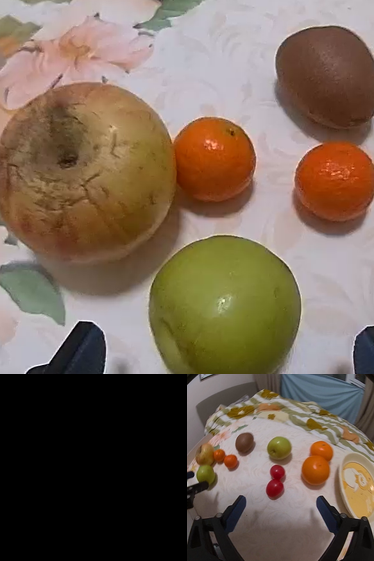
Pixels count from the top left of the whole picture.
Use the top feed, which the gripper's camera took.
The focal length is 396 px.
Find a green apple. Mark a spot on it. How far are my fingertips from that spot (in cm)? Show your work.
Where the fingertips would meet: at (230, 328), depth ≈ 13.1 cm
Green apple: at (225, 311), depth ≈ 11.0 cm
Ahead = object depth - fingertip depth = 11.0 - 13.1 = -2.1 cm
Right of the fingertips ≈ -0.1 cm
Down from the fingertips ≈ -1.1 cm
Total distance = √(ahead² + right² + down²) = √((-2.1)² + (-0.1)² + (-1.1)²) = 2.4 cm
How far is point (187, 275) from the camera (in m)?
0.12
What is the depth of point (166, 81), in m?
0.22
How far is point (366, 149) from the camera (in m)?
0.20
